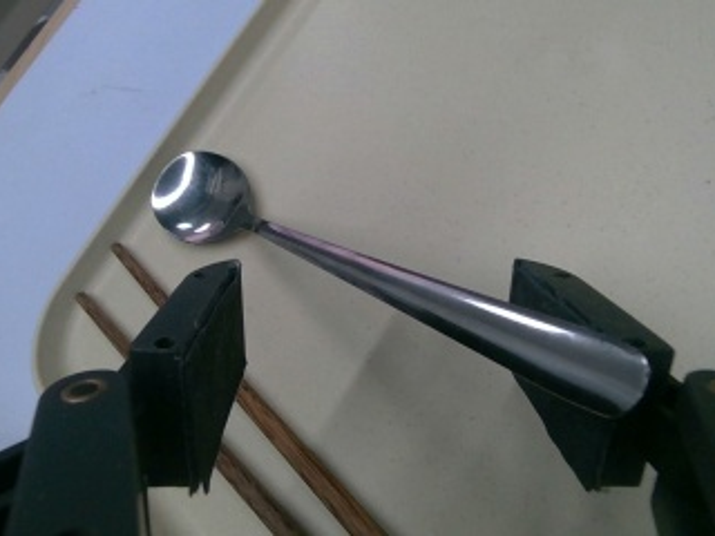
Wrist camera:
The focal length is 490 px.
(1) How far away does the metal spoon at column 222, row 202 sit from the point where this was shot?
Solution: 17.6 centimetres
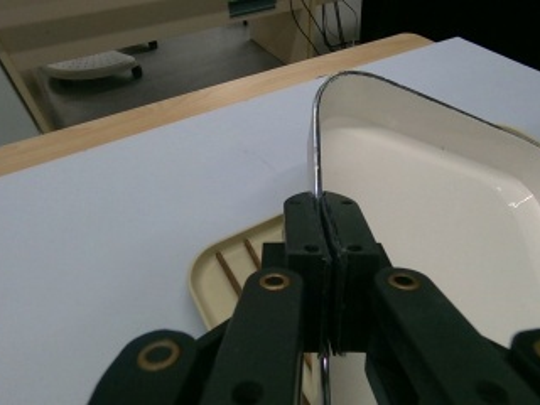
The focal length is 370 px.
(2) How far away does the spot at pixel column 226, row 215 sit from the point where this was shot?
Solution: 33.3 centimetres
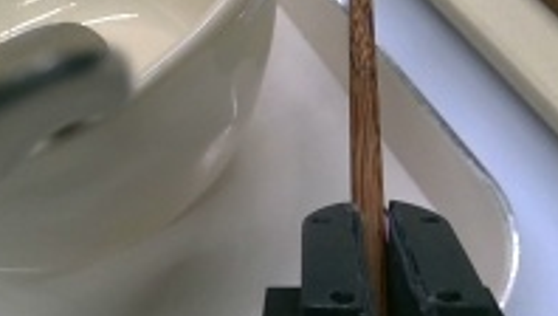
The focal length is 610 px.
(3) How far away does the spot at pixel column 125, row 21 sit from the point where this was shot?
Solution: 18.0 centimetres
